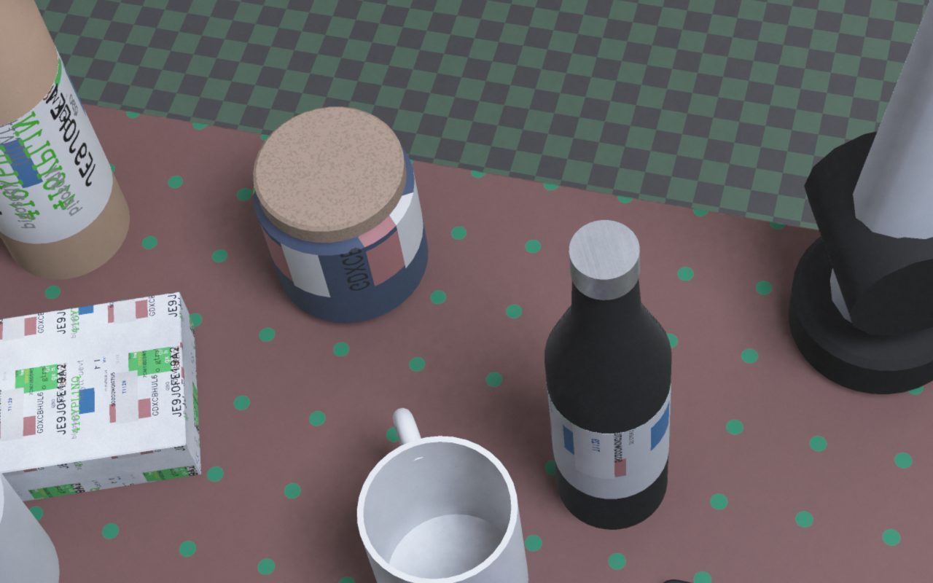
Input: Give the depth of the bottle seen at (609, 385) relative to the camera. Measure in cm. Return JSON.
Output: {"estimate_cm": 78.1}
Input: Give the depth of the jar seen at (340, 214) relative to the camera. Measure in cm. Return JSON.
Output: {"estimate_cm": 90.9}
Input: Give the depth of the mug seen at (440, 513) relative to the camera. Measure in cm. Return JSON.
Output: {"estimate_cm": 91.4}
Input: Give the depth of the spot at (157, 546) relative to the camera. Measure in cm. Return JSON.
Output: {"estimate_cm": 92.7}
Input: Give the depth of the spot at (841, 218) relative to the camera. Measure in cm. Return JSON.
Output: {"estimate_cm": 86.5}
